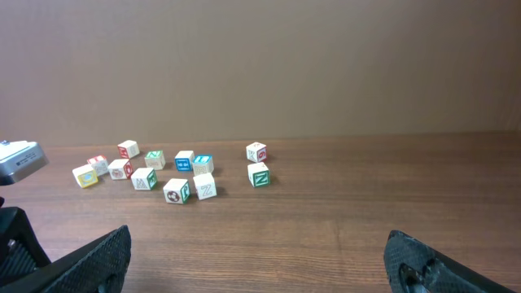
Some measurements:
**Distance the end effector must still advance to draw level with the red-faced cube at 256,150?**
Looks like 0.400 meters.

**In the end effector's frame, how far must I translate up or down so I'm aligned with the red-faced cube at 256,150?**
Shift 0.153 meters down.

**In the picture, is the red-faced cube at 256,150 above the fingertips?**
Yes.

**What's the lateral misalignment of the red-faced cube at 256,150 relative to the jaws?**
I'd say 0.007 meters left.

